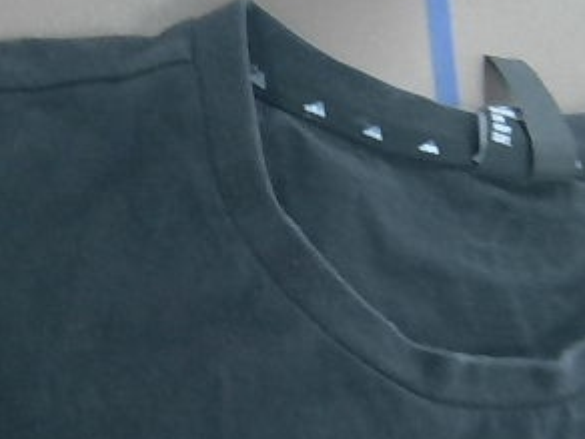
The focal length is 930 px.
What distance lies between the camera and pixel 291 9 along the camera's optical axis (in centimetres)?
30.7

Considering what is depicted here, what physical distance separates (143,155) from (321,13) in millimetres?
89

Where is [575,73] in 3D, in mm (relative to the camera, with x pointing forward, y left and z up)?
(361, -106, 54)

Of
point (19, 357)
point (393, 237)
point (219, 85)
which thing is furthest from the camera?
point (393, 237)

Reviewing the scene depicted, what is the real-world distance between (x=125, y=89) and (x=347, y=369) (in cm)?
10.0

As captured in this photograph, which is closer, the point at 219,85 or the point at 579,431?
the point at 219,85

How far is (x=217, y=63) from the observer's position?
27.0 centimetres

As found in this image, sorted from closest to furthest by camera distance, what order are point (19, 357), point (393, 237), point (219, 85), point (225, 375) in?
point (19, 357), point (225, 375), point (219, 85), point (393, 237)

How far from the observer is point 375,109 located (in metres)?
0.306

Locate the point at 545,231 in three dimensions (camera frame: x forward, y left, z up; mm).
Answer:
(323, -86, -4)

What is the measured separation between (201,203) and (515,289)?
11.2cm

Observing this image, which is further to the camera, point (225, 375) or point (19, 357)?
point (225, 375)

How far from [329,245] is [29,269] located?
9.0cm

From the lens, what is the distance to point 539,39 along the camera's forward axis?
1.173ft

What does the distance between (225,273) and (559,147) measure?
0.441 feet

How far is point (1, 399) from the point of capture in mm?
219

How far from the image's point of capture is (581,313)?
12.49 inches

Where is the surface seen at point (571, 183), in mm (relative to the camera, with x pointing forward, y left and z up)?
(334, -98, 12)

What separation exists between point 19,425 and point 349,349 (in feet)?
0.315

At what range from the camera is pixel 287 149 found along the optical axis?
284mm

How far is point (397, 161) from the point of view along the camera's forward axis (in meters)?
0.305

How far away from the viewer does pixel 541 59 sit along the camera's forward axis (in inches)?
13.97
